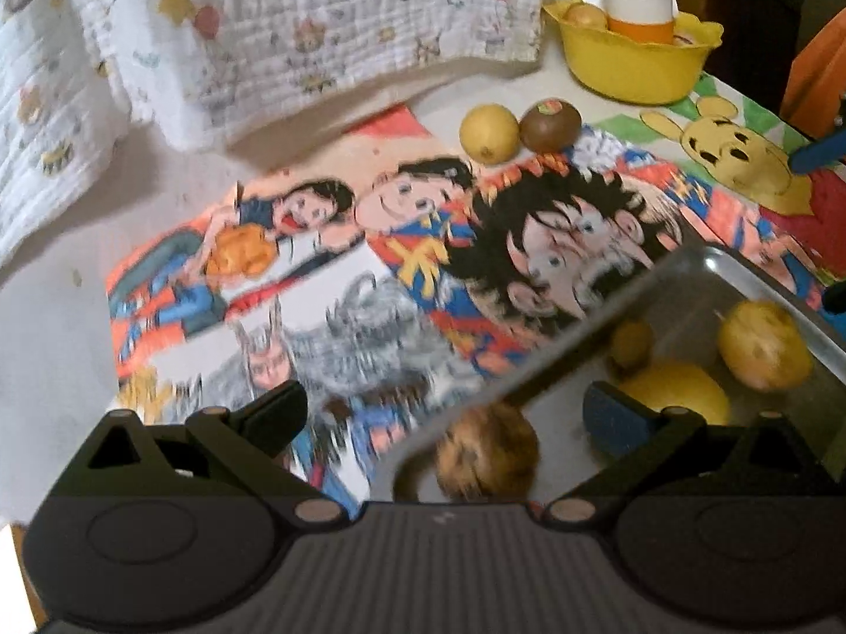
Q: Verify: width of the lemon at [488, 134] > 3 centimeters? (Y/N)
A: Y.
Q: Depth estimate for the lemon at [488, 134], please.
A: 36.8 centimeters.
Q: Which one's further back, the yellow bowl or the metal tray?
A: The yellow bowl.
